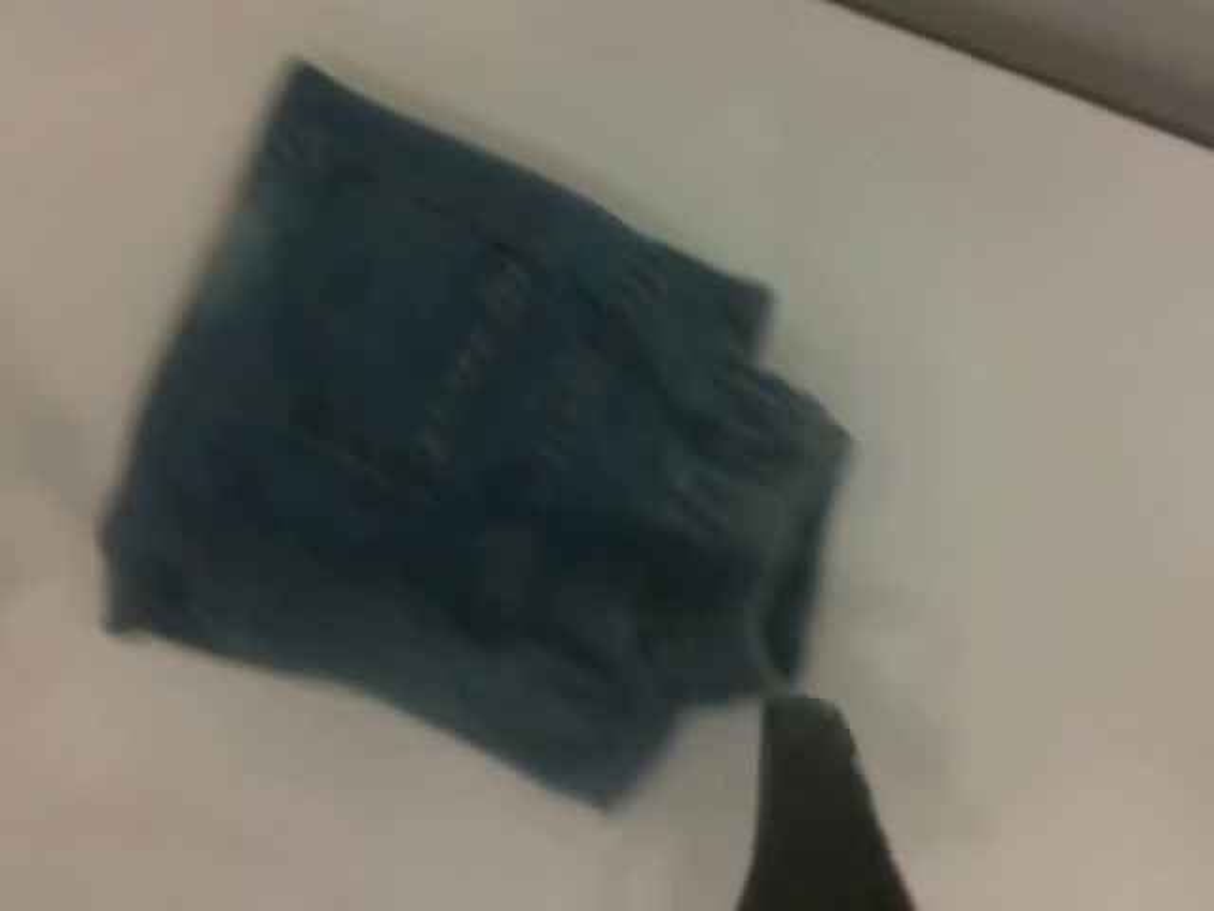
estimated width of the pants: 28.3 cm
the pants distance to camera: 45.9 cm
